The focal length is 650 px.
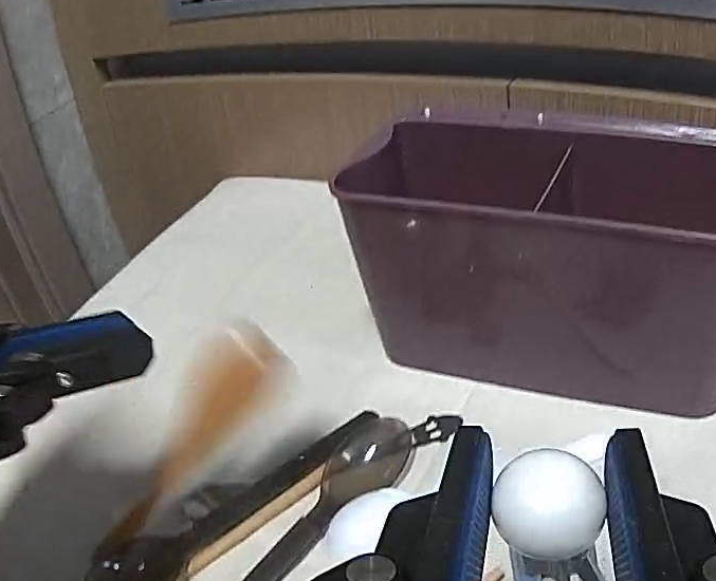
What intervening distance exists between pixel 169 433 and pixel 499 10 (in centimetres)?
30.8

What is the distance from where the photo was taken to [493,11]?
366 mm

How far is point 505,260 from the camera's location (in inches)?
10.17

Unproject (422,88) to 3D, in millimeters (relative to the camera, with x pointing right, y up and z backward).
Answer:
(40, 137, -429)

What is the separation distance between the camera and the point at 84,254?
0.712 m

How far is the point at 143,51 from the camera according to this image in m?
0.557

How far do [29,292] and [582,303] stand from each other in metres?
0.656

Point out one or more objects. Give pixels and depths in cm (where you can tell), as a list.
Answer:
- spoon (215, 410)
- divider (553, 193): 29.5 cm

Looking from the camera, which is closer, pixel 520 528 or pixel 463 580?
pixel 463 580

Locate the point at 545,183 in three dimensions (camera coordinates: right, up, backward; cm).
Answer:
(9.1, 5.3, -30.9)

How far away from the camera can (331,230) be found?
462 mm

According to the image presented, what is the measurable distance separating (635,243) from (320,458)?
174 millimetres

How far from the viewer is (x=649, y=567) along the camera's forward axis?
74 millimetres

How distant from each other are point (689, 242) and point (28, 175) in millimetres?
637

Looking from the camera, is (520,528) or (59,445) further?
(59,445)

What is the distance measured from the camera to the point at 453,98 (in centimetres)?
42.1

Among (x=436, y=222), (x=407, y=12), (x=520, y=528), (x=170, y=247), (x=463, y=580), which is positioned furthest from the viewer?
(x=170, y=247)

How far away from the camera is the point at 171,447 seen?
0.330 meters
